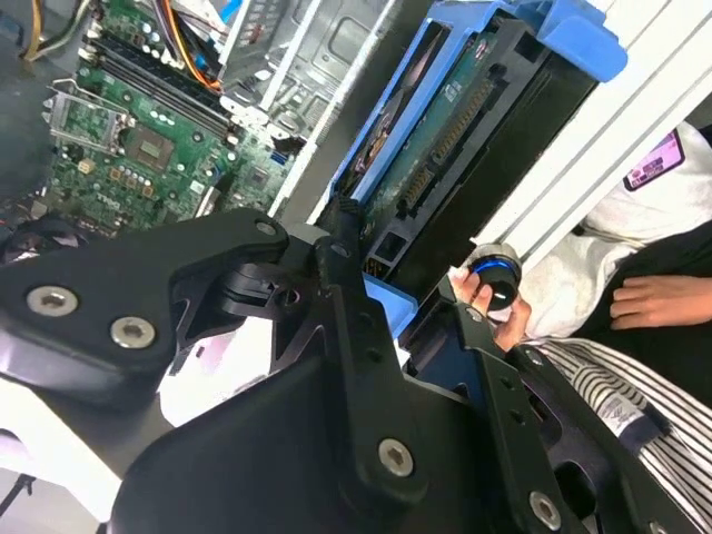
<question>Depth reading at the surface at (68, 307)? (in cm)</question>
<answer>6 centimeters</answer>
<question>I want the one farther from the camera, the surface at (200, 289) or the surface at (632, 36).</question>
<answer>the surface at (632, 36)</answer>
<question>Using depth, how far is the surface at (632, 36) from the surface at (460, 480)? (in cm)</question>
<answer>48 centimeters</answer>
